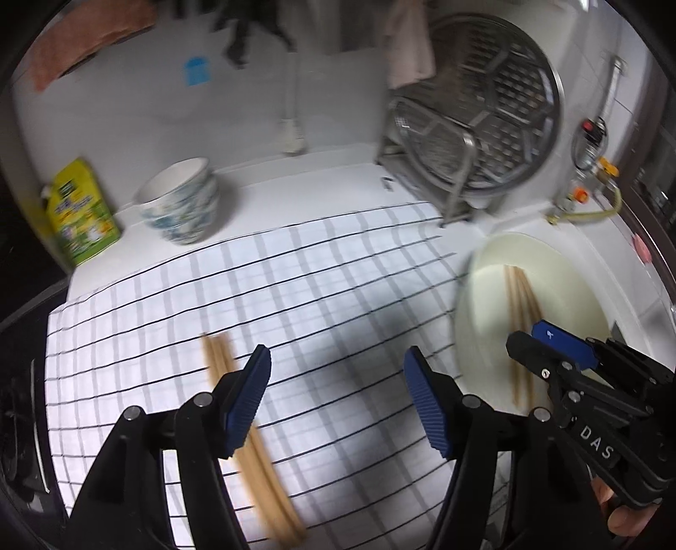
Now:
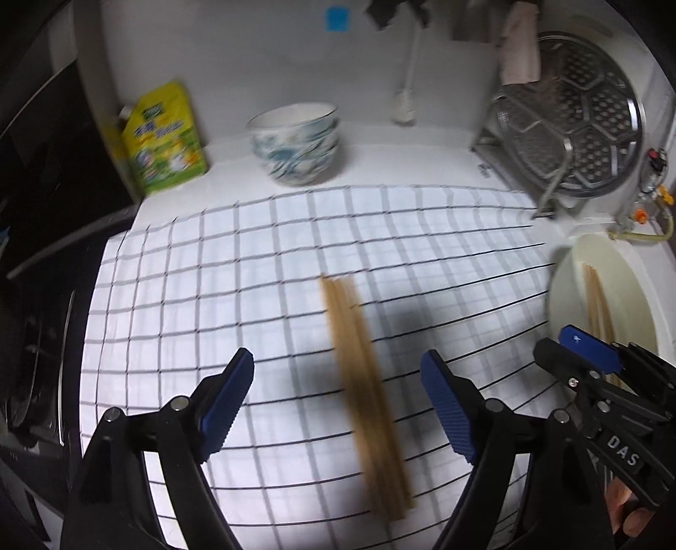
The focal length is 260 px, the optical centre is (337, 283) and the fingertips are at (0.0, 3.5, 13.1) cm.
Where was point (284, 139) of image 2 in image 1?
[160, 209]
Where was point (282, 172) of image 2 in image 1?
[171, 236]
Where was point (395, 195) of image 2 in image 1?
[272, 240]
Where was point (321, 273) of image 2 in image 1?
[203, 332]
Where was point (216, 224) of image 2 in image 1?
[123, 293]
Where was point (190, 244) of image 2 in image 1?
[107, 313]
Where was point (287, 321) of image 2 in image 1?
[179, 378]
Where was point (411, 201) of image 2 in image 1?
[289, 242]
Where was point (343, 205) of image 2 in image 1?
[222, 261]
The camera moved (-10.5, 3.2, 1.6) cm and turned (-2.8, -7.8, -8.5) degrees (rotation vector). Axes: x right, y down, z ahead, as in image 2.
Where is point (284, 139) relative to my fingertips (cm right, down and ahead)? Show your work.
Match in image 1: (160, 209)
Lens distortion: too large to triangulate
Estimated depth ≈ 25.9 cm
Right of the camera ≈ -6.0 cm
Down from the camera ≈ -16.5 cm
Offset = (right, down, depth) − fingertips = (-6.0, -16.5, 25.9) − (0.0, 3.5, 13.1) = (-6.0, -20.0, 12.8) cm
If I closed now, would that point be between the fingertips? no
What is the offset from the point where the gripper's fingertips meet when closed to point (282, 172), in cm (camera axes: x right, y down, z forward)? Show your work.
Match in image 1: (171, 236)
Lens distortion: too large to triangulate
Estimated depth ≈ 30.5 cm
Right of the camera ≈ -7.0 cm
Down from the camera ≈ -14.2 cm
Offset = (right, down, depth) − fingertips = (-7.0, -14.2, 30.5) − (0.0, 3.5, 13.1) = (-7.0, -17.7, 17.4) cm
If I closed now, would that point be between the fingertips? no
